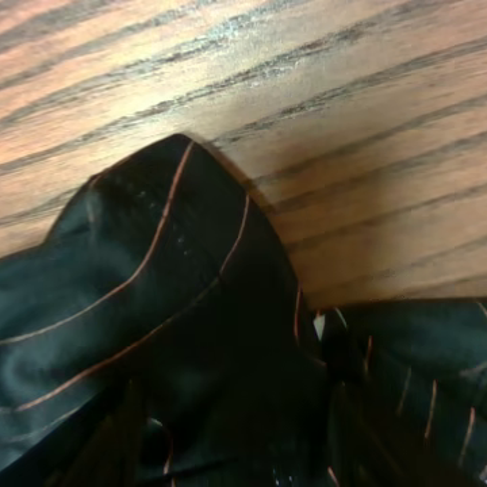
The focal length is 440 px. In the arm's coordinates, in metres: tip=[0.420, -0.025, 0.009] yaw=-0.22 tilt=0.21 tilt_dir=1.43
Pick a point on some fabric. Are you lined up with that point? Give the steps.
Fabric: at (112, 359)
Where the gripper would land: (233, 403)
Gap right in the picture ≈ -0.026 m
Gap up in the picture ≈ 0.011 m
Picture right, in the arm's axes = (cos(yaw), sin(yaw)) = (cos(-0.22), sin(-0.22)) = (0.976, -0.218)
Picture up, in the arm's axes = (-sin(yaw), cos(yaw)) = (0.218, 0.976)
Move = gap right × picture right + gap up × picture up = -0.026 × (0.976, -0.218) + 0.011 × (0.218, 0.976) = (-0.023, 0.016) m
New position = tip + move = (0.420, -0.025) + (-0.023, 0.016) = (0.397, -0.009) m
Distance to move = √((-0.023)² + 0.016²) = 0.028 m
Lined up (within 0.02 m)? 0.028 ≥ 0.02, so no
